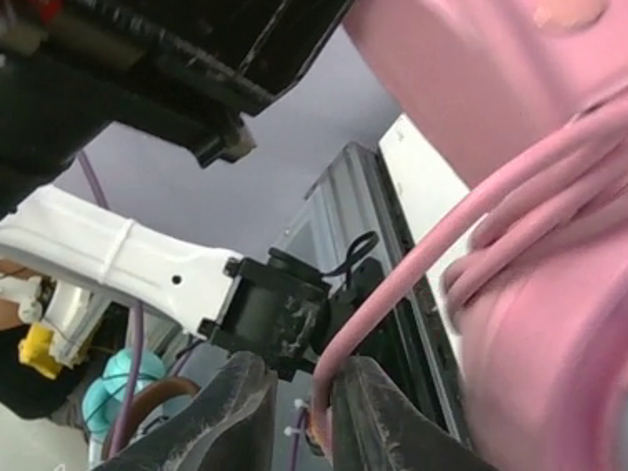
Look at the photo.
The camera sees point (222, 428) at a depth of 0.096 meters.
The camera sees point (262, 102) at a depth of 0.212 meters.
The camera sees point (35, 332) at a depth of 1.546 meters.
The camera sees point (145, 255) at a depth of 0.513 meters.
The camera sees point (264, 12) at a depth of 0.192 meters.
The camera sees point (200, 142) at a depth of 0.208 meters.
